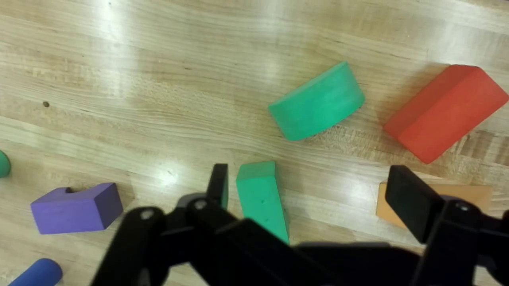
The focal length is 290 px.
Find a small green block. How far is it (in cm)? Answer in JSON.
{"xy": [261, 200], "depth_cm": 26.7}
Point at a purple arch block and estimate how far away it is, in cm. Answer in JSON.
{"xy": [76, 210], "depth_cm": 29.1}
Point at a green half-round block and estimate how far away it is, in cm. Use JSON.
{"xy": [317, 103], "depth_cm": 23.1}
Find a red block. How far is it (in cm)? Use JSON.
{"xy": [449, 113], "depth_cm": 22.4}
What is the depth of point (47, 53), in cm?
28.8
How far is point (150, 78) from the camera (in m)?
0.28
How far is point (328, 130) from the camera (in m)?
0.28
